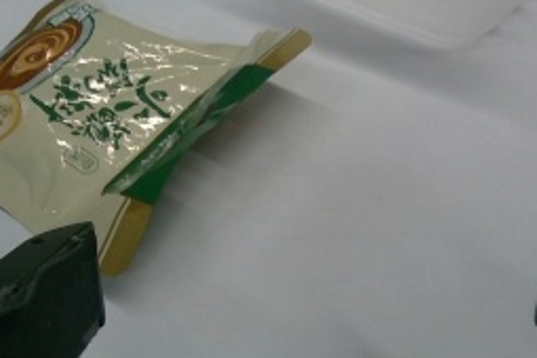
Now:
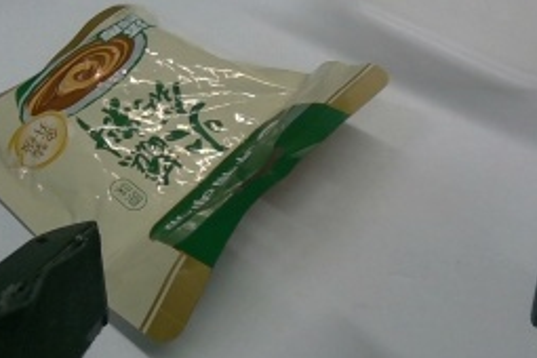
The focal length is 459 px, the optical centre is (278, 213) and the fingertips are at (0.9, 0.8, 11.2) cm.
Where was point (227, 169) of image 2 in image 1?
[171, 132]
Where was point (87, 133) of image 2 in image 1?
[40, 108]
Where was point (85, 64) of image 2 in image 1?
[36, 47]
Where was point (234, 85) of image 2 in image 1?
[178, 59]
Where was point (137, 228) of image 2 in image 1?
[91, 187]
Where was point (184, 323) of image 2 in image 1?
[130, 258]
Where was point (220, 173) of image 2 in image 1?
[165, 136]
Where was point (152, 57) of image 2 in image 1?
[100, 38]
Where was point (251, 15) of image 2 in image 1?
out of view
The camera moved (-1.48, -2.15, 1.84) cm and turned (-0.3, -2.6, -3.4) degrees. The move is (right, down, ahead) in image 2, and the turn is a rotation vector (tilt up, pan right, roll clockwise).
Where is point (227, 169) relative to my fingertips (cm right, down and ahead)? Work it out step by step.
Same point in image 1: (171, 132)
Lens distortion: small
Corrected for the turn = (171, 132) rotated by (0.3, 2.6, 3.4) degrees = (198, 125)
Shift in y = 125 - 169 = -44 px
Pixels from centre = 125 - 213 = -88 px
Depth = (focal length × move down - pixels from centre × move ahead) / shift = (459 × (-2.15) - (-88) × 1.84) / (-44) = (-986.85 - (-161.92)) / (-44) = -824.93 / (-44) = 18.7 cm
Right of the camera = (x - centre x) × depth / focal length = (227 - 278) × 18.7 / 459 = -2.1 cm
Down from the camera = (y - centre y) × depth / focal length = (169 - 213) × 18.7 / 459 = -1.8 cm
Offset = (right, down, depth) - fingertips = (-2.1, -1.8, 18.7) - (0.9, 0.8, 11.2) = (-3.0, -2.6, 7.5) cm
Between the fingers? no
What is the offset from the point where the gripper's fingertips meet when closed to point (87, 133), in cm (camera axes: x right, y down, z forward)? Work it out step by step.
Same point in image 1: (40, 108)
Lens distortion: small
Corrected for the turn = (40, 108) rotated by (0.3, 2.6, 3.4) degrees = (72, 95)
Shift in y = 95 - 133 = -38 px
Pixels from centre = 95 - 213 = -118 px
Depth = (focal length × move down - pixels from centre × move ahead) / shift = (459 × (-2.15) - (-118) × 1.84) / (-38) = (-986.85 - (-217.12)) / (-38) = -769.73 / (-38) = 20.3 cm
Right of the camera = (x - centre x) × depth / focal length = (87 - 278) × 20.3 / 459 = -8.4 cm
Down from the camera = (y - centre y) × depth / focal length = (133 - 213) × 20.3 / 459 = -3.5 cm
Offset = (right, down, depth) - fingertips = (-8.4, -3.5, 20.3) - (0.9, 0.8, 11.2) = (-9.3, -4.3, 9.1) cm
Between the fingers? no
